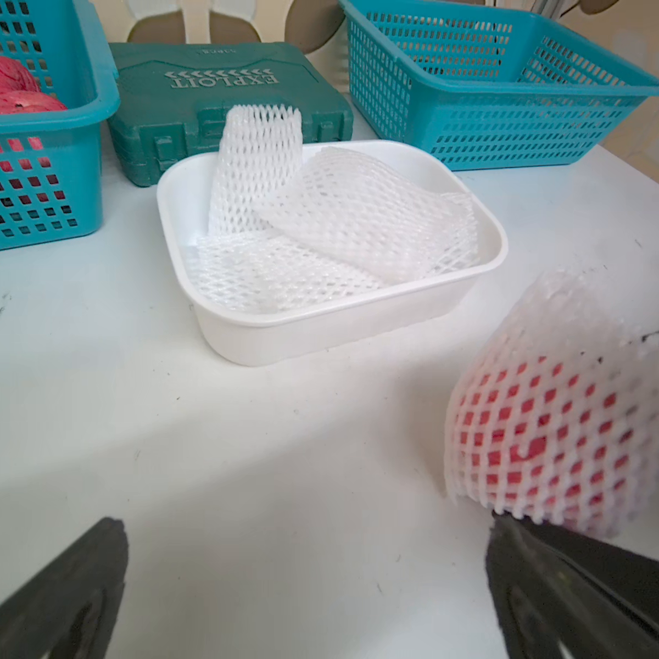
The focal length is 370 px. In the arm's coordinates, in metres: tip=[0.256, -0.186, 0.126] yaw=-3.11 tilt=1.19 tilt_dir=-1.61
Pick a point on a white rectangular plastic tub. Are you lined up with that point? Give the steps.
White rectangular plastic tub: pixel (256, 339)
Where the gripper would land if lowered straight down: (269, 599)
Gap right in the picture ≈ -0.020 m
Gap up in the picture ≈ 0.121 m
Picture right, in the arm's axes = (cos(yaw), sin(yaw)) = (cos(-3.11), sin(-3.11)) = (-1.000, -0.032)
Picture up, in the arm's axes = (-sin(yaw), cos(yaw)) = (0.032, -1.000)
Move = gap right × picture right + gap up × picture up = -0.020 × (-1.000, -0.032) + 0.121 × (0.032, -1.000) = (0.024, -0.120) m
Goal = tip + move = (0.256, -0.186) + (0.024, -0.120) = (0.280, -0.306) m
Length of the move = √(0.024² + (-0.120)²) = 0.122 m
Lined up (within 0.02 m)? 0.122 ≥ 0.02, so no
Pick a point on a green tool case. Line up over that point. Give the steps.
Green tool case: pixel (183, 85)
Where the gripper would land if lowered straight down: (269, 599)
Gap right in the picture ≈ -0.119 m
Gap up in the picture ≈ 0.391 m
Picture right, in the arm's axes = (cos(yaw), sin(yaw)) = (cos(-3.11), sin(-3.11)) = (-1.000, -0.032)
Picture up, in the arm's axes = (-sin(yaw), cos(yaw)) = (0.032, -1.000)
Move = gap right × picture right + gap up × picture up = -0.119 × (-1.000, -0.032) + 0.391 × (0.032, -1.000) = (0.132, -0.387) m
Goal = tip + move = (0.256, -0.186) + (0.132, -0.387) = (0.388, -0.573) m
Length of the move = √(0.132² + (-0.387)²) = 0.409 m
Lined up to begin with (within 0.02 m)? 0.409 ≥ 0.02, so no
